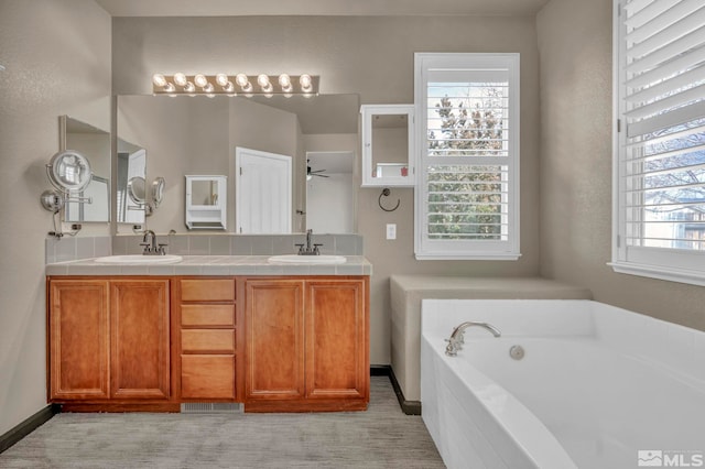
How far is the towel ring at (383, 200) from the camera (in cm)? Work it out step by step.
Endpoints: (388, 188), (388, 212)
Actual span ≈ 18.9 cm
Apparent span = 212 − 188 = 24 px
Focal length ≈ 380 px
Depth = focal length × actual span ÷ apparent span = 380 × 18.9 ÷ 24 = 299.2 cm
